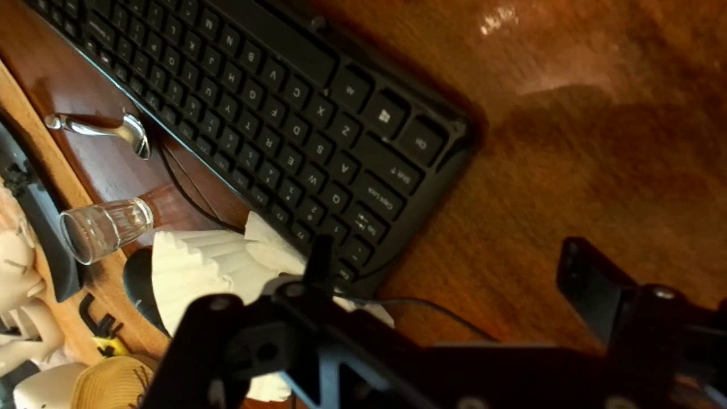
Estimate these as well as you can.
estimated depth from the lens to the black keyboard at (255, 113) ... 25.6 centimeters.
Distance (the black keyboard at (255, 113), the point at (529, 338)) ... 20.8 centimeters.
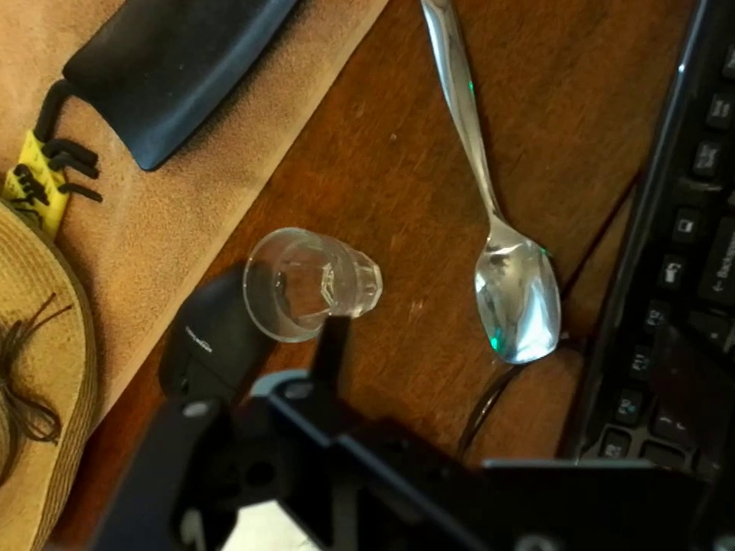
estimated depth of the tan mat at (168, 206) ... 35.8 centimeters.
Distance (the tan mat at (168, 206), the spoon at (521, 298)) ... 22.8 centimeters.
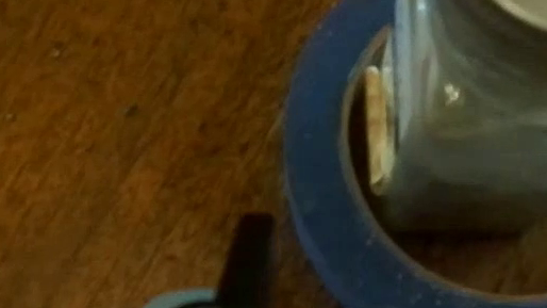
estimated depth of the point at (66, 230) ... 20.8 centimeters.
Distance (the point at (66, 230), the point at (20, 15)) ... 6.5 centimeters.
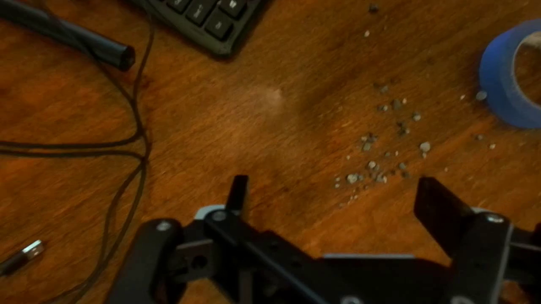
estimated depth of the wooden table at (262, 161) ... 29.3 centimeters.
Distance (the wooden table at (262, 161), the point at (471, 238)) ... 21.0 centimeters.
